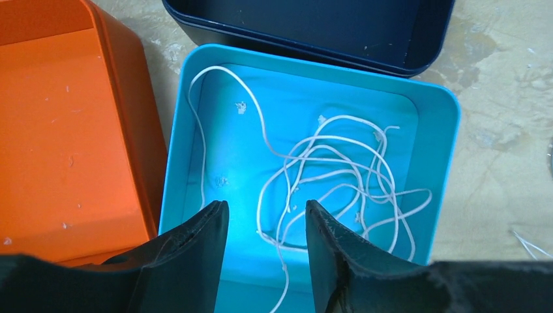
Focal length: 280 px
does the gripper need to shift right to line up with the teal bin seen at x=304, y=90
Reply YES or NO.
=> YES
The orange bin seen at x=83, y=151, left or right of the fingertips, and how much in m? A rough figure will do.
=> 0.16 to the left
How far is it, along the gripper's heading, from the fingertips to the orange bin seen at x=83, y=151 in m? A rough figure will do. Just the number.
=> 0.08
